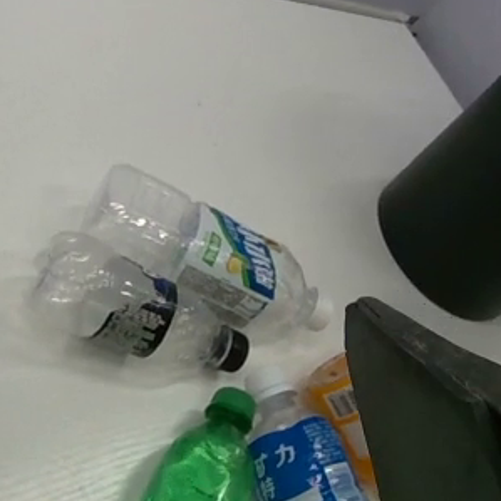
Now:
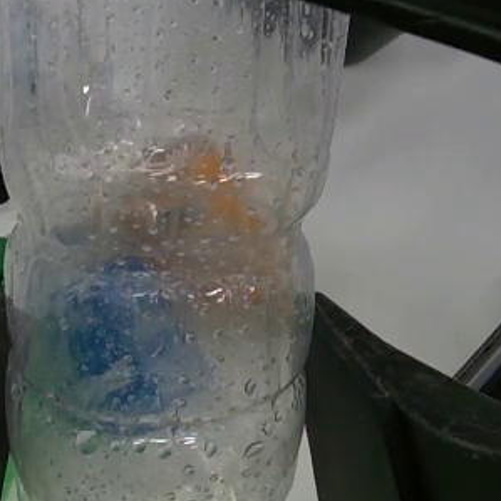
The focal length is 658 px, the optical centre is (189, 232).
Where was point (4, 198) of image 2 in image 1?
[235, 367]
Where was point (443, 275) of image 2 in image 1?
out of view
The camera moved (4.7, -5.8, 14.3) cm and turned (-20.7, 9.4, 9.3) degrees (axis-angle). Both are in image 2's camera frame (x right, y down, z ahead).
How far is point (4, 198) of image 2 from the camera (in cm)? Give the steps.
Match in image 1: (235, 367)
Lens distortion: small
Without the rotation = (235, 367) rotated by (20.7, -9.4, -9.3) degrees = (128, 127)
Disparity in x = 128 - 4 = 124 px
Pixels from centre = 128 - 189 = -61 px
Depth = (focal length × move right - pixels from centre × move ahead) / disparity = (658 × 4.7 - (-61) × 14.3) / 124 = (3092.6 - (-872.3)) / 124 = 3964.9 / 124 = 32.0 cm
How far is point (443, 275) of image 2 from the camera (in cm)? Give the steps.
Match in image 1: out of view, so can't triangulate
Estimated depth ≈ 49.7 cm
